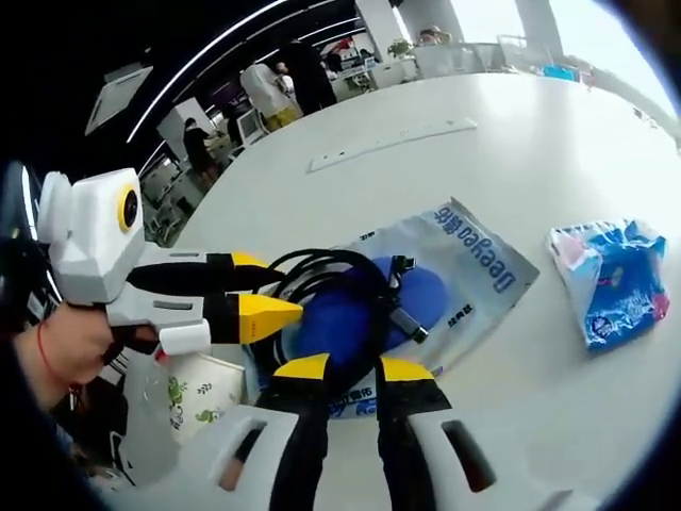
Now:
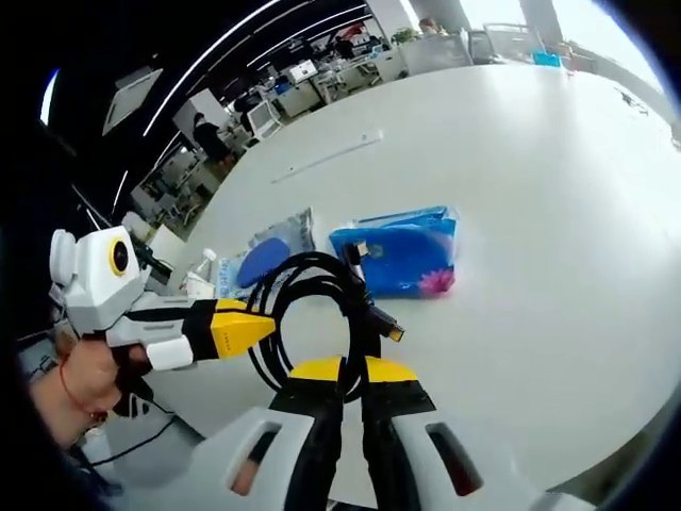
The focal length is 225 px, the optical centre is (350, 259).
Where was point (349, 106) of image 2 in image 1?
[386, 97]
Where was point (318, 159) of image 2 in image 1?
[387, 141]
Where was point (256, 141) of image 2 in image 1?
[243, 149]
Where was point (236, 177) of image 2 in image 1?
[236, 174]
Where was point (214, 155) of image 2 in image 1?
[197, 167]
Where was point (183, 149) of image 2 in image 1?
[166, 161]
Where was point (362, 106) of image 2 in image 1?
[407, 96]
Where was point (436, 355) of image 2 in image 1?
out of view
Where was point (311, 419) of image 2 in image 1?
on the gripper
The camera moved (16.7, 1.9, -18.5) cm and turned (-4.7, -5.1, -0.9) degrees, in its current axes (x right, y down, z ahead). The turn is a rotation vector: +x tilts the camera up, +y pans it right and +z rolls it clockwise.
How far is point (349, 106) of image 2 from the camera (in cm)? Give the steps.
In image 1: (386, 97)
Lens distortion: too large to triangulate
Depth by eye ≈ 67.6 cm
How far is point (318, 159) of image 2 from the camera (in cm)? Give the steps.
In image 1: (387, 141)
Lens distortion: too large to triangulate
Depth by eye ≈ 48.7 cm
